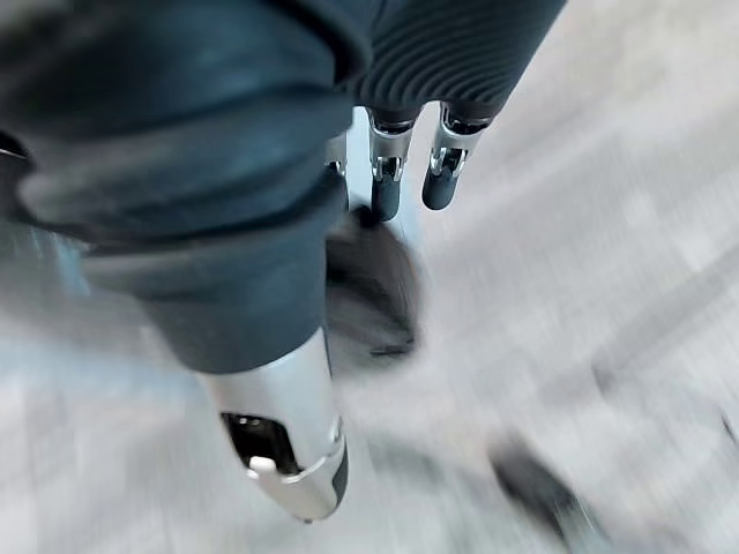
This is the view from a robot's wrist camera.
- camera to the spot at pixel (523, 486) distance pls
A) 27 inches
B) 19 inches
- B
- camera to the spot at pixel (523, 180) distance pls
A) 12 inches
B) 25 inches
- B
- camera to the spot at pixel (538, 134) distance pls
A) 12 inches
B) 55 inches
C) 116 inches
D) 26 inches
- D
